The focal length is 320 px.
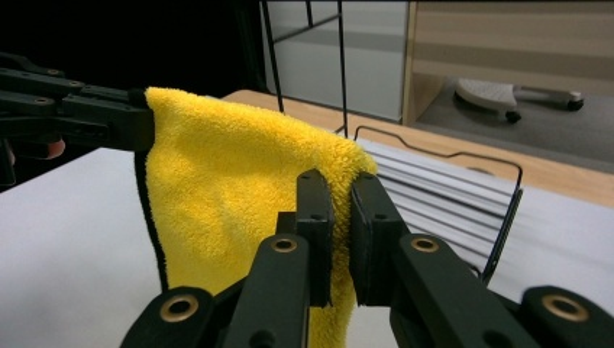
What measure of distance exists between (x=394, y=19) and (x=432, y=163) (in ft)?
3.81

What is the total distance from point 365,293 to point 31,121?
0.531 ft

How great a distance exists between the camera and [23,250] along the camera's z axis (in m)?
0.37

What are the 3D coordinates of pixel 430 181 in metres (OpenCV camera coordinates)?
(0.154, 0.010, 0.388)

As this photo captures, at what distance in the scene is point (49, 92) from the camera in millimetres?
167

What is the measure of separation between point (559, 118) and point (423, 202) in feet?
5.58

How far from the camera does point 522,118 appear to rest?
5.303 feet

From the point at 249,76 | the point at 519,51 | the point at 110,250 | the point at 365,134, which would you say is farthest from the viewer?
the point at 249,76

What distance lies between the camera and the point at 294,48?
1.72 meters

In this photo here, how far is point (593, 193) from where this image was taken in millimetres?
363

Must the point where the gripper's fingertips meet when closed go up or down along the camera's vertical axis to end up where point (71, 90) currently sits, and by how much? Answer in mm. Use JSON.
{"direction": "up", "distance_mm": 51}

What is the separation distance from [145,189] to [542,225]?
0.36 meters

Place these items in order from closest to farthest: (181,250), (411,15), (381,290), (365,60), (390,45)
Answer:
1. (381,290)
2. (181,250)
3. (411,15)
4. (390,45)
5. (365,60)

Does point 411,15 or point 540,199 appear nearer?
point 540,199

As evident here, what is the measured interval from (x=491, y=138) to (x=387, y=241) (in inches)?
66.71

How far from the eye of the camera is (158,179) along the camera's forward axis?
164mm

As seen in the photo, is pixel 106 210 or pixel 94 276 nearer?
pixel 94 276

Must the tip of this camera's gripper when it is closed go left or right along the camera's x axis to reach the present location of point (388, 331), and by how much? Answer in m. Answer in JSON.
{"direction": "right", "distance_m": 0.057}

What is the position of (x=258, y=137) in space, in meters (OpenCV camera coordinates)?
(-0.019, -0.014, 0.123)

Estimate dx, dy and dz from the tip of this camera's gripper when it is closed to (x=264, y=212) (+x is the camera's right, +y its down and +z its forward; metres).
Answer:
(-0.026, 0.009, 0.015)

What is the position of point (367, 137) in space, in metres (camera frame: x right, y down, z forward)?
(0.100, -0.061, 0.521)

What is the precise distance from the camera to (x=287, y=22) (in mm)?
1699

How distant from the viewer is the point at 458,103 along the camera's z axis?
1815 mm

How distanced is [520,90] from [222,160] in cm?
219.1

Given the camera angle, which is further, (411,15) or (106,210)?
(411,15)

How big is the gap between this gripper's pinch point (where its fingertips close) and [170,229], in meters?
0.10

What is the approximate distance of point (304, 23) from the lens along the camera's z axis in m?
1.64
